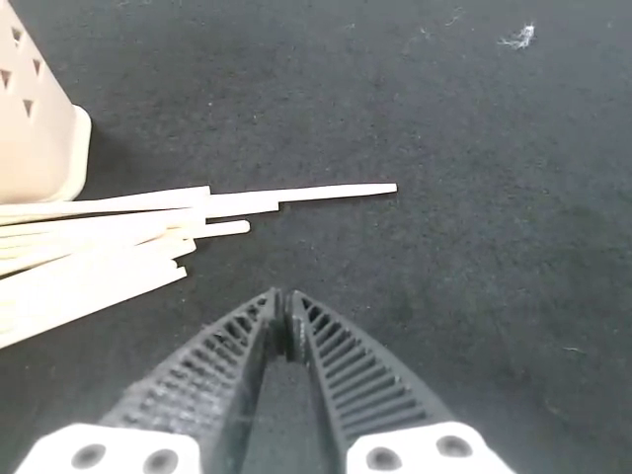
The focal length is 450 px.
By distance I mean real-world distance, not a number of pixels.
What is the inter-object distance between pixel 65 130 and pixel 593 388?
0.251 meters

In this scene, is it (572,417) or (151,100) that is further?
(151,100)

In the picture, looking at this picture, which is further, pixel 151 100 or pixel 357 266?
pixel 151 100

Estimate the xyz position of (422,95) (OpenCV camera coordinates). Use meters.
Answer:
(0.059, -0.072, 0.239)

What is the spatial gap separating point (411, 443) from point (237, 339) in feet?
0.167

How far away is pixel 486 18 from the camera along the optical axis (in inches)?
10.47

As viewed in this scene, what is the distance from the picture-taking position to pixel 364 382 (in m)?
0.098

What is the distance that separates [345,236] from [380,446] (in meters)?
0.129

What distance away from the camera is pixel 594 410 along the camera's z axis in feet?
0.541

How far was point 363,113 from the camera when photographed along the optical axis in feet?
0.771

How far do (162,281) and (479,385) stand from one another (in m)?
0.135

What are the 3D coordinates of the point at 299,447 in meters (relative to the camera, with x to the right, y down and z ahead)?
(-0.004, 0.079, 0.164)

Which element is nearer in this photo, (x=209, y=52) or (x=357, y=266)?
(x=357, y=266)

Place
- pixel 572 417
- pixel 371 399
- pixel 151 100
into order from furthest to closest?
pixel 151 100
pixel 572 417
pixel 371 399

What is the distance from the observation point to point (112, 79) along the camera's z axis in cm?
25.5

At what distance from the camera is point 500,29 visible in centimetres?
26.1

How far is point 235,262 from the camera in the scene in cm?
19.8

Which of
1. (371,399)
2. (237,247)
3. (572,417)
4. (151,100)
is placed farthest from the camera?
(151,100)

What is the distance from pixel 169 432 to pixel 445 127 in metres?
0.196

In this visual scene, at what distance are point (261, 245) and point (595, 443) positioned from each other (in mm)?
148

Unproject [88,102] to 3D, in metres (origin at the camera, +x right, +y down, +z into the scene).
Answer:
(-0.122, -0.071, 0.247)

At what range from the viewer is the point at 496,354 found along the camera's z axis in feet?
0.576

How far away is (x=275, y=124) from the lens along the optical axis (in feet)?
0.767
